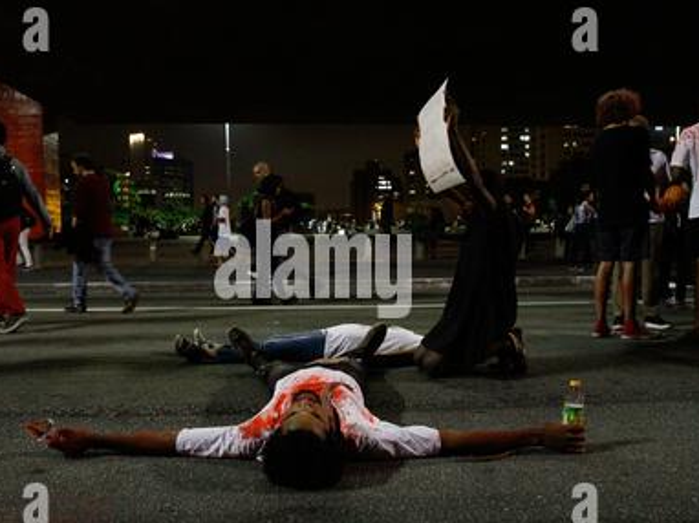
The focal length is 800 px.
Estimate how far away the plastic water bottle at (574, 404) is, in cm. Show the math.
Edge pixels: (574, 378), (572, 425)
Actual span ≈ 22.5 cm
Span in pixels = sqrt((574 - 572)^2 + (425 - 378)^2) = 47 px
Depth = focal length * actual span / span in pixels = 800 * 22.5 / 47 = 383.0 cm
